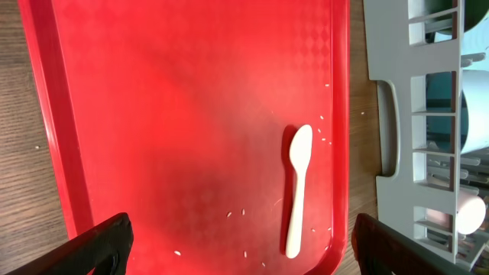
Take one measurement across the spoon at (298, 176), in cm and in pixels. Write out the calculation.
Real size: about 15.6 cm
Edges: (293, 257), (302, 126)
Size in the image = sqrt((302 - 293)^2 + (257 - 126)^2) = 131 px
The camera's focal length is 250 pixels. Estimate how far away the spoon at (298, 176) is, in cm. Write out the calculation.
Distance = focal length * real size / size in the image = 250 * 15.6 / 131 = 29.8 cm
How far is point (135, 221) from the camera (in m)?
0.197
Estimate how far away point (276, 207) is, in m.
0.279
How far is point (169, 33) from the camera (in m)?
0.196
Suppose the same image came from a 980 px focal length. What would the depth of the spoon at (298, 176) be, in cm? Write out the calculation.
Distance = focal length * real size / size in the image = 980 * 15.6 / 131 = 116.7 cm
